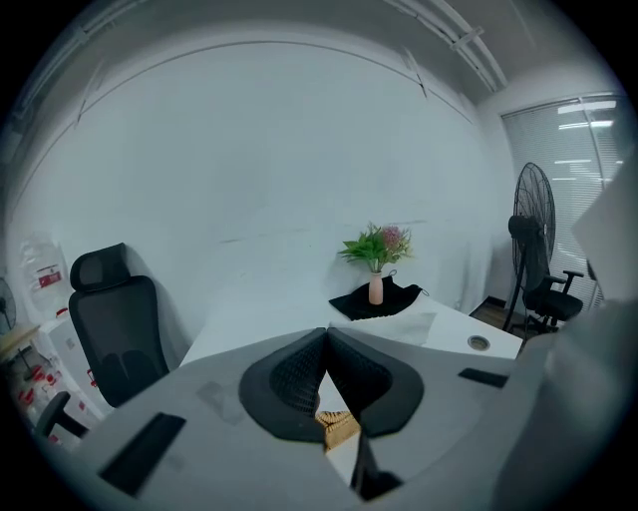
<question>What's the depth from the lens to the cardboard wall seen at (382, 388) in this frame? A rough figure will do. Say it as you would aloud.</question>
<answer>cardboard wall not found</answer>
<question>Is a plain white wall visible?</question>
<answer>yep</answer>
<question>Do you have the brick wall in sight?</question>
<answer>nope</answer>
